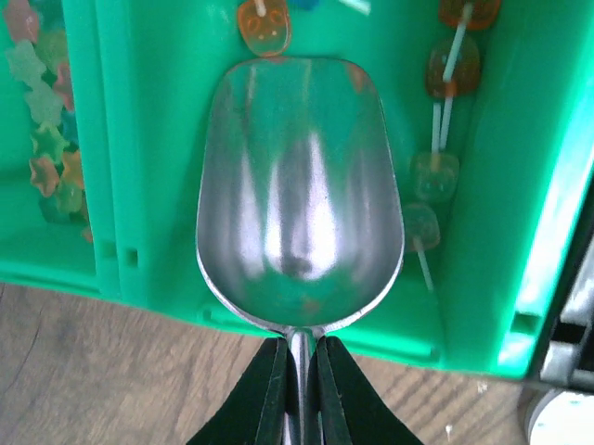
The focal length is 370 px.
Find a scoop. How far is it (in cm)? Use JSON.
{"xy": [297, 204], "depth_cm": 11.6}
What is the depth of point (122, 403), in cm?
25.3
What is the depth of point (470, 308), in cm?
11.8
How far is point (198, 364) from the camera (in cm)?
22.7
